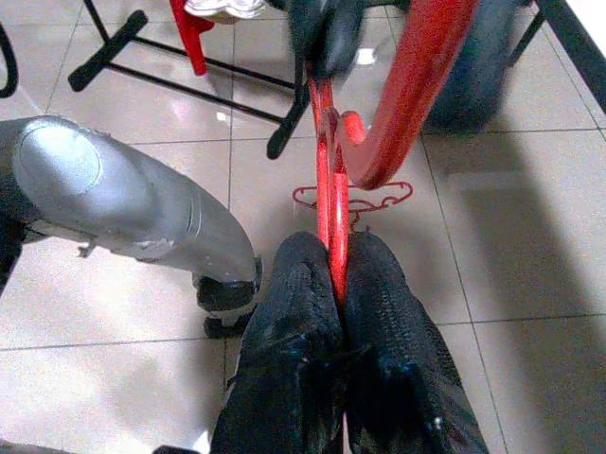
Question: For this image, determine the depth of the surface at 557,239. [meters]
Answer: Close to 0.939 meters.

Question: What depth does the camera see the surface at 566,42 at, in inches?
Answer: Its depth is about 10.1 inches.

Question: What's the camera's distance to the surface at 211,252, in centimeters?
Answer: 41.4 centimeters from the camera.

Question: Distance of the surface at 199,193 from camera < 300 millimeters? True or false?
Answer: False.

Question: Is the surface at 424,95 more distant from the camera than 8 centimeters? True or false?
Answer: False.

